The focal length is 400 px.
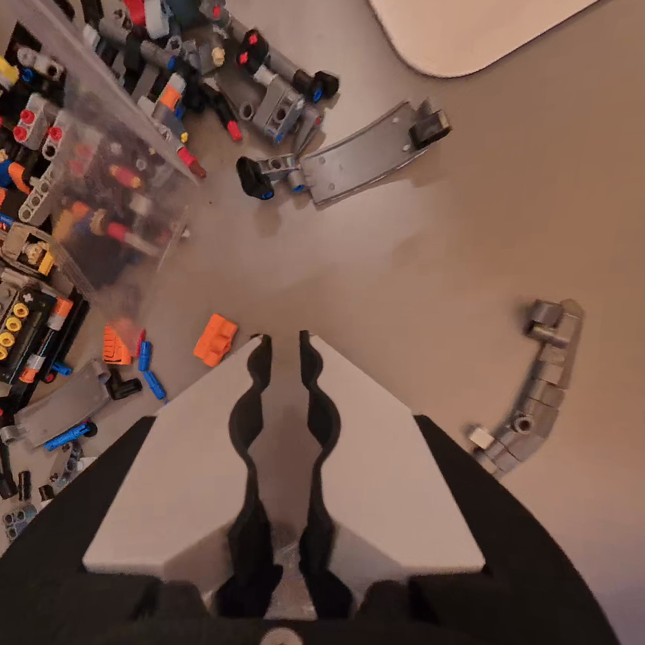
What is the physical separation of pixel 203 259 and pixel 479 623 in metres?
0.19

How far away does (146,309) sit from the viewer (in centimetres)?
20.7

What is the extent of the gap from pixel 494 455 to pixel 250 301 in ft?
0.44

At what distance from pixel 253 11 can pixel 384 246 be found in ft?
0.45

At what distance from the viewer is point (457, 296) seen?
0.639ft

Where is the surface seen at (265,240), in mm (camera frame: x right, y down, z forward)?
(-30, -39, 206)

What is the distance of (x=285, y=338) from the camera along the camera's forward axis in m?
0.20

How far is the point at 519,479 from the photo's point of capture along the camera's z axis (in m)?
0.18

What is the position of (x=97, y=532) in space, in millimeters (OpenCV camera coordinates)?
(-38, 36, 60)

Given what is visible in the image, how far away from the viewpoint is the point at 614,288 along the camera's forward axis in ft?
0.62

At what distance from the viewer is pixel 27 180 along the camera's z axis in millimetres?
192

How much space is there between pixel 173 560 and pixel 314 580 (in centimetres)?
15.2

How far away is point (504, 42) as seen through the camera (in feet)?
0.67

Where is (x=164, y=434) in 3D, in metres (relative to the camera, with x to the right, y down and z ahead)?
(-0.035, 0.025, 0.083)

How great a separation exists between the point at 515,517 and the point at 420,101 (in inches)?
7.58

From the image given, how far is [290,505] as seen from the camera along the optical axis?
0.616 ft

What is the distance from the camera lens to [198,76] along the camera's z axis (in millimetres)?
200

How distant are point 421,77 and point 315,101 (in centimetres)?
5.0
